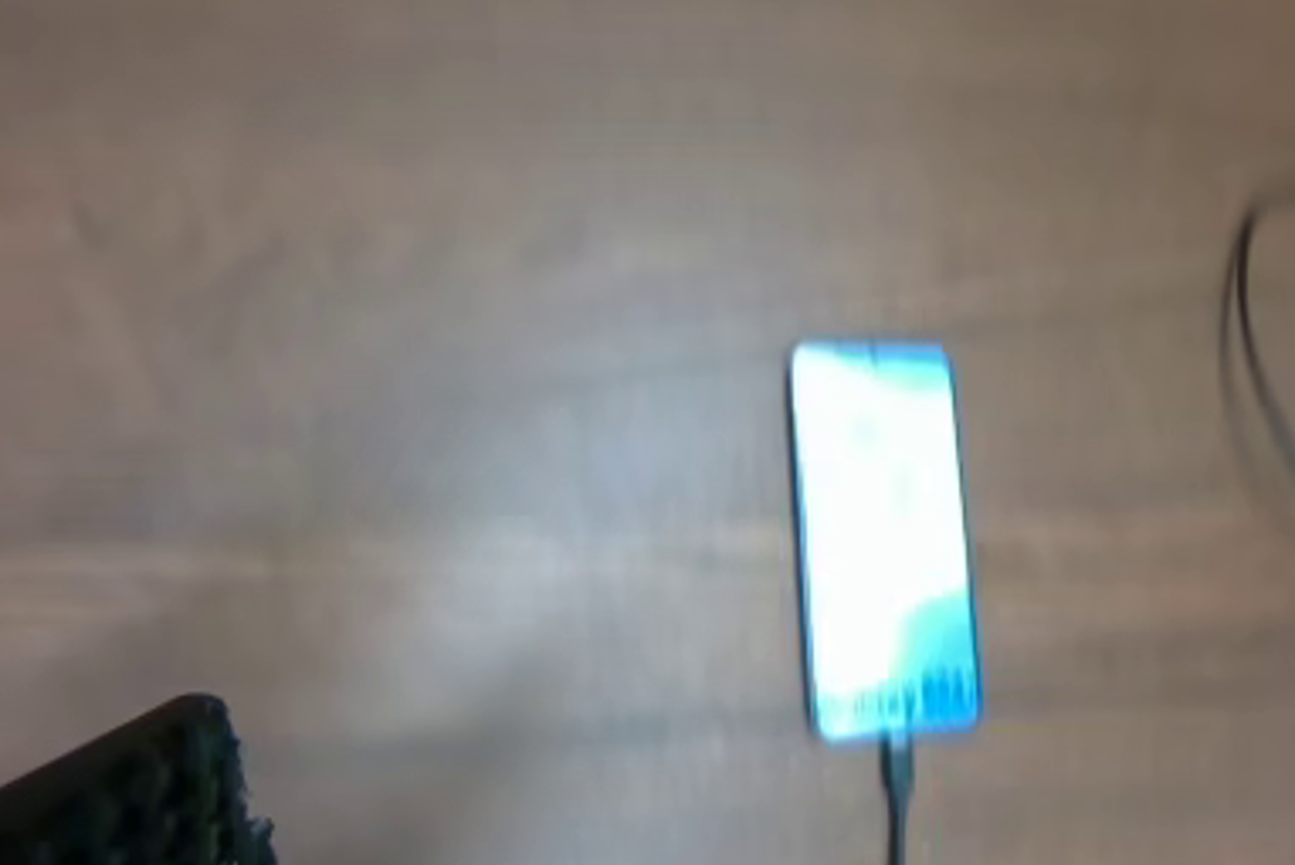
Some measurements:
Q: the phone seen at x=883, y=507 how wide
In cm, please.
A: 7.2 cm.
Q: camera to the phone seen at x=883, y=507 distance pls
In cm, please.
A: 46.7 cm.
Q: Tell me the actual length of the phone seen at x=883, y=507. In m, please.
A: 0.162 m.
